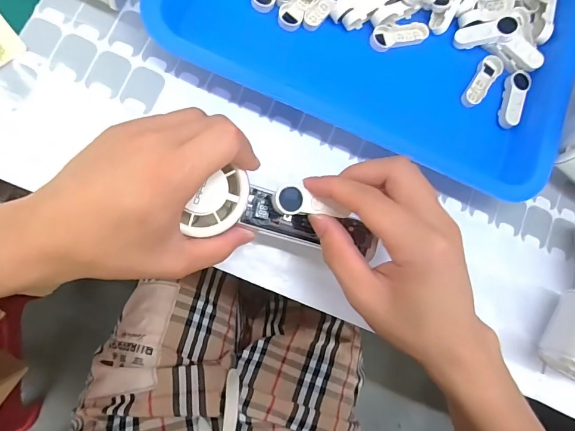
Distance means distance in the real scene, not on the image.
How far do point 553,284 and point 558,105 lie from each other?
0.15 m

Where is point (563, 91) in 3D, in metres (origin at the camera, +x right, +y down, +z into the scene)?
(0.228, -0.102, 0.318)

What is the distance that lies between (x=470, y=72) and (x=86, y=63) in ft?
1.02

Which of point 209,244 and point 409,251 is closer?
point 409,251

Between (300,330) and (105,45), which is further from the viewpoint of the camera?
(300,330)

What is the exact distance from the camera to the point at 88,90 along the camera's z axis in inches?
11.03

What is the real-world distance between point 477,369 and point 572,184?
22.0 centimetres

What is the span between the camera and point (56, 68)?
276 millimetres

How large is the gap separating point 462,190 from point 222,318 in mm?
314

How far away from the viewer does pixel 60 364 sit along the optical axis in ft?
2.95

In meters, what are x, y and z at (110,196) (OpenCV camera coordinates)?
(-0.087, -0.009, 0.190)

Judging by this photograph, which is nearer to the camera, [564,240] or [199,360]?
[564,240]

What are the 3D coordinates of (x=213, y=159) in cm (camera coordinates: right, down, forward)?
(-3.8, -2.9, 19.9)

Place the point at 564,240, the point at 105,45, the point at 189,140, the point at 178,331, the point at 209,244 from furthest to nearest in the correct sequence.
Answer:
the point at 178,331 > the point at 564,240 > the point at 105,45 > the point at 209,244 > the point at 189,140

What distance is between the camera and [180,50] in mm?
279

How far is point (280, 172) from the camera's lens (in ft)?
0.96

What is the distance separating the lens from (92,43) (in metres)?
0.28

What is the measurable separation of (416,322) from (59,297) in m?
0.89

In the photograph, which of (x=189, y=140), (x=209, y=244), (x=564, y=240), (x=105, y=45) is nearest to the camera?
(x=189, y=140)

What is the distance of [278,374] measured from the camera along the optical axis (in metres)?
0.46

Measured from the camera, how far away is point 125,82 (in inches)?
11.26

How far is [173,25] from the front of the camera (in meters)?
0.27
